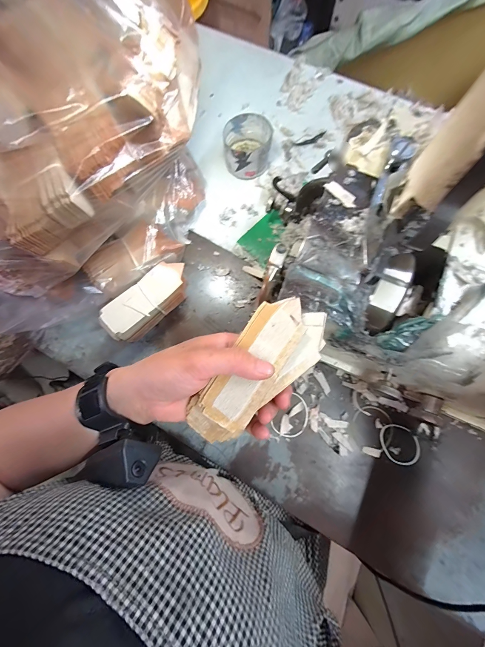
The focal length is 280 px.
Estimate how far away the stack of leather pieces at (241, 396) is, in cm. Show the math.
Edges: (299, 299), (200, 436)
Actual span ≈ 13.3 cm
Span in the image = √((299 - 200)² + (436 - 299)²) = 169 px
Distance from the camera = focal length × actual span / span in the image = 280 × 13.3 / 169 = 22.0 cm
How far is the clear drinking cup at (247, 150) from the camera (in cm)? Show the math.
Edges: (247, 113), (247, 180)
Actual span ≈ 10.1 cm
Span in the image = 180 - 113 = 67 px
Distance from the camera = focal length × actual span / span in the image = 280 × 10.1 / 67 = 42.2 cm
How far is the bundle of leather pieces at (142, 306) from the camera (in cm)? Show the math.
Edges: (102, 327), (183, 263)
Actual span ≈ 13.2 cm
Span in the image = √((183 - 102)² + (327 - 263)²) = 103 px
Distance from the camera = focal length × actual span / span in the image = 280 × 13.2 / 103 = 35.9 cm
